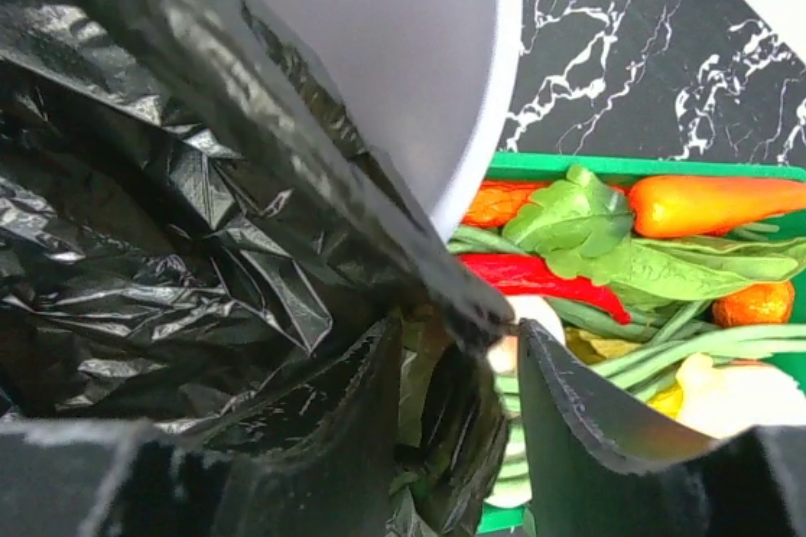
**Question:** If the camera rolled a half turn around its lens axis, which side of the image would the carrot seen at 672,204 be on, right or left?
**Answer:** left

**Question:** Should the operator aim the camera further right or left to frame the leaf seen at 575,214 in the middle?
**Answer:** right

**Question:** If the camera rolled a full turn around its lens axis, which side of the image would the carrot seen at 672,204 be on, right or left?
**Answer:** right

